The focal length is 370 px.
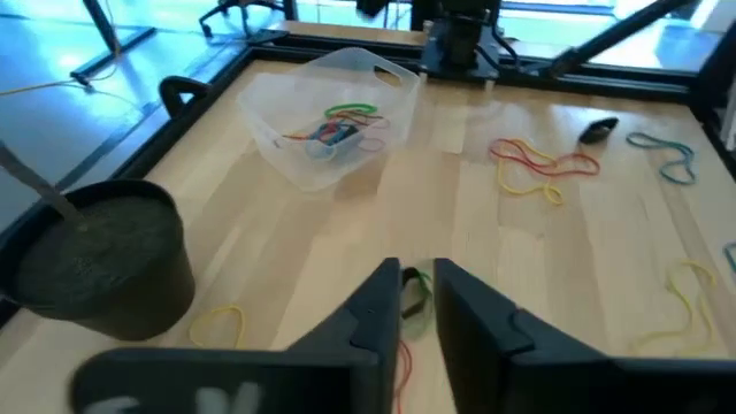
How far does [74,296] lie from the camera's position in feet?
0.817

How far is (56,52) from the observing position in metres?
2.646

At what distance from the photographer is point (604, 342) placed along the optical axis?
1.032 ft

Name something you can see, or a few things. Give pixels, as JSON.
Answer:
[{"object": "green band", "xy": [427, 277]}]

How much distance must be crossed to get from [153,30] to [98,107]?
1.086 metres

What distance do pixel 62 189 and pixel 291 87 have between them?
171.9 cm

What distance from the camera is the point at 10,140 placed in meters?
1.964

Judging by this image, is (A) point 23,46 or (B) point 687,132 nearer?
(B) point 687,132

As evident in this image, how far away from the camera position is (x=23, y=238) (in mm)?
280

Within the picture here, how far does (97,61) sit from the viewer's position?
8.212 feet

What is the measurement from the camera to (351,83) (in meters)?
0.603

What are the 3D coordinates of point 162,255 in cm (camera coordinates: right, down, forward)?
(-15.3, 3.3, 27.1)

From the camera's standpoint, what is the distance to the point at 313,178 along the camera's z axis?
0.443 meters

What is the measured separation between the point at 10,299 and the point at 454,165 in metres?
0.427

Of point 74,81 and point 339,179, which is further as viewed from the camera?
point 74,81

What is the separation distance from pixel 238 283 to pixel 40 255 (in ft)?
0.490

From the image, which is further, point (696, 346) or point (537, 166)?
point (537, 166)

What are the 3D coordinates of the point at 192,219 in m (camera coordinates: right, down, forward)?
(-0.199, 0.009, 0.412)
